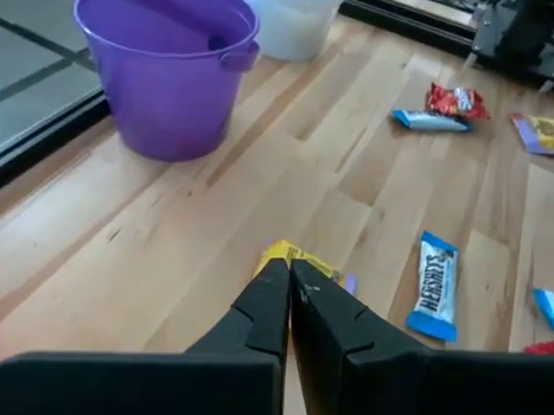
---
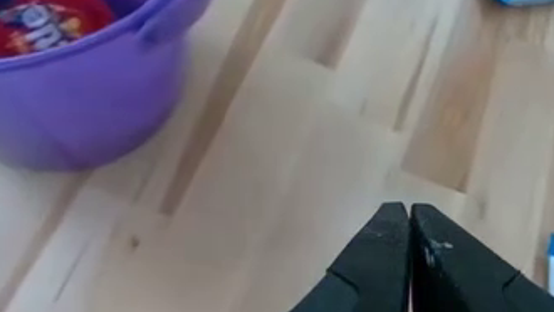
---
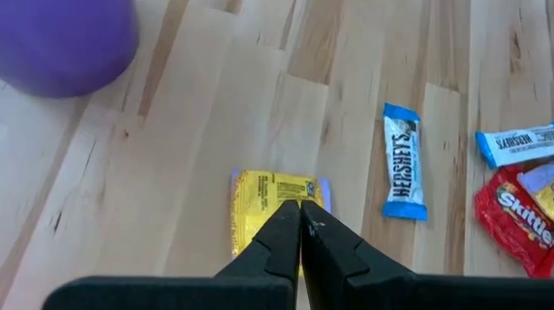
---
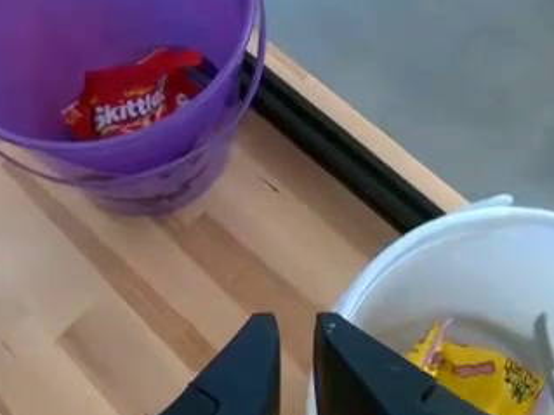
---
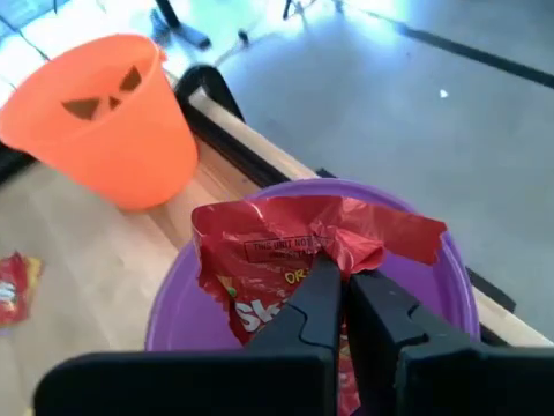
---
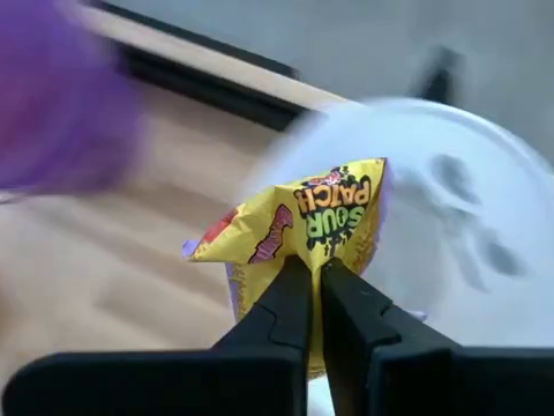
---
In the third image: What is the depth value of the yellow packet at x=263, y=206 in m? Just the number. 0.21
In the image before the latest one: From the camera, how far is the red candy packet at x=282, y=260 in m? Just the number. 0.11
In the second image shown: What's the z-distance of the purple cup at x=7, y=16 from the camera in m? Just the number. 0.27
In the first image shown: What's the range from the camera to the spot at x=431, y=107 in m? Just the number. 0.47
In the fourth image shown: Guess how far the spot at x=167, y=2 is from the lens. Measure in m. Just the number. 0.33
